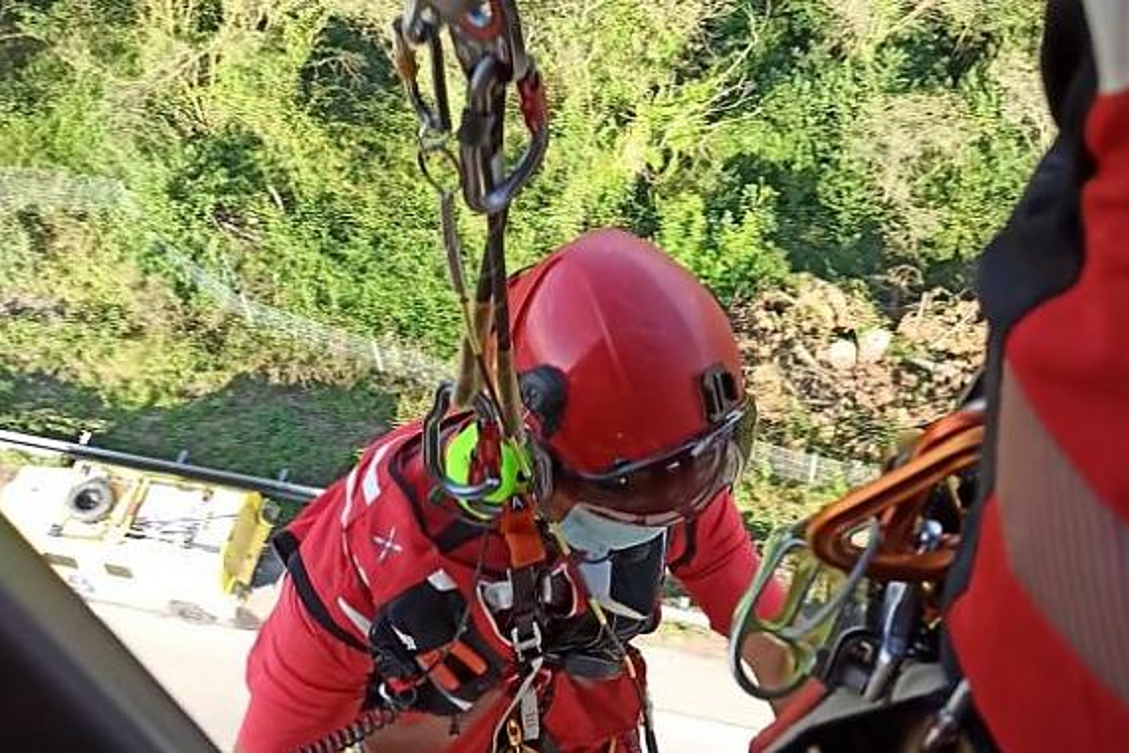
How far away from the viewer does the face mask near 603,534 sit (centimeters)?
Roughly 205.2cm from the viewpoint.
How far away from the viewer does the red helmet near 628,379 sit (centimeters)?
Roughly 199.9cm from the viewpoint.
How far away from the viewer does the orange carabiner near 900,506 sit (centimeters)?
Roughly 134.2cm from the viewpoint.
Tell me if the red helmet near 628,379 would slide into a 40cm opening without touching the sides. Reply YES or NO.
YES
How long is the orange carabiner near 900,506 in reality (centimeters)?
11.5cm end to end.
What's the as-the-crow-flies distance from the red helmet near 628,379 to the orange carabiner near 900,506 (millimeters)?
The distance is about 678mm.
